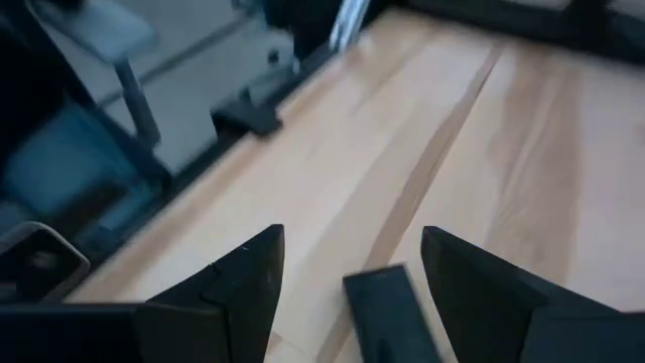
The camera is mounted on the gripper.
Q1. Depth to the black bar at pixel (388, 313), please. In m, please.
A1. 0.156 m

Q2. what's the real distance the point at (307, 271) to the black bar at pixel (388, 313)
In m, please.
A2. 0.052 m

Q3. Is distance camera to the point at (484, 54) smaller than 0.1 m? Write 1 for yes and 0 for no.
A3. 0

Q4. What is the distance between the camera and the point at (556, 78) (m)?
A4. 0.307 m

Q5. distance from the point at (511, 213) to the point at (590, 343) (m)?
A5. 0.184 m

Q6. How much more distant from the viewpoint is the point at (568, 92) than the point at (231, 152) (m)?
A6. 0.043 m

